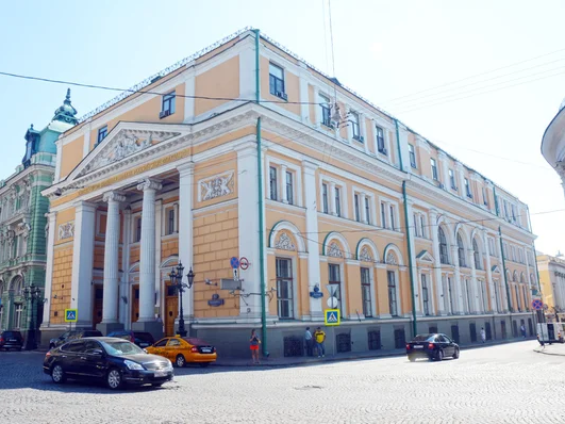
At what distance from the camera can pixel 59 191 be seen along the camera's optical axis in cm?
3530

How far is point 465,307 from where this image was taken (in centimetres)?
4211

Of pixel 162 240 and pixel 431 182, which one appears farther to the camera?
pixel 431 182

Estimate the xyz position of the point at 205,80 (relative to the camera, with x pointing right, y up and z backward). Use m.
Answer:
(-4.13, 7.09, -28.50)

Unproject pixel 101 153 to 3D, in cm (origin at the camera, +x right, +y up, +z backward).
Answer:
(-1139, 365, -3325)

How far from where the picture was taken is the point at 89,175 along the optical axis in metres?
33.7

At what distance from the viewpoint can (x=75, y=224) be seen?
115 ft

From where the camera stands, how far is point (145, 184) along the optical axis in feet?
98.2

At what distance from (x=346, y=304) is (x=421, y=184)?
13.8 metres

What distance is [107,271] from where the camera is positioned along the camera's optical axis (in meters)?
31.4

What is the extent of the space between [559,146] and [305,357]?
58.3 ft

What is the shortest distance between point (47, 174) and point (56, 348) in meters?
33.8

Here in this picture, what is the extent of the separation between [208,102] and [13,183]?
3000cm

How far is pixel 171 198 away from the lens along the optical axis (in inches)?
1267

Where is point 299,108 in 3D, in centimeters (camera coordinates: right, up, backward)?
(92, 560, -2847)

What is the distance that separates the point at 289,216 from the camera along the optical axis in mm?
26327

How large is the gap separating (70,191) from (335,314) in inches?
886

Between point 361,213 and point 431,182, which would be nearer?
point 361,213

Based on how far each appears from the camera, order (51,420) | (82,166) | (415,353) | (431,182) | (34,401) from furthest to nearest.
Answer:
(431,182) > (82,166) > (415,353) > (34,401) > (51,420)

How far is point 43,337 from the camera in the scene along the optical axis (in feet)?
117

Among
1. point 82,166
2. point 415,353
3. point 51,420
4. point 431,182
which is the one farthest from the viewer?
point 431,182

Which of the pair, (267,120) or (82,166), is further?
(82,166)

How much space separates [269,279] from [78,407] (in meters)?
14.1
